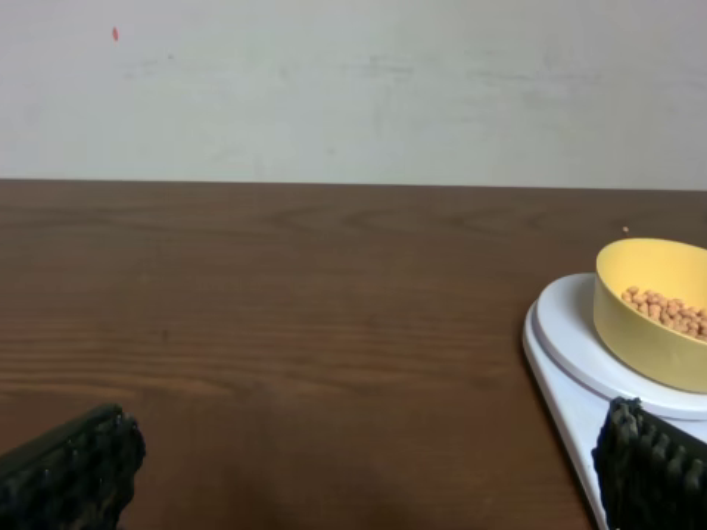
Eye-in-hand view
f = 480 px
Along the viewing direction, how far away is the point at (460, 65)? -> 55.0 cm
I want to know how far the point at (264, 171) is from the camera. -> 60.3 cm
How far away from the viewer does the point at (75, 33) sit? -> 51.5 cm
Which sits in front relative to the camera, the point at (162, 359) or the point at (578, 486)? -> the point at (578, 486)
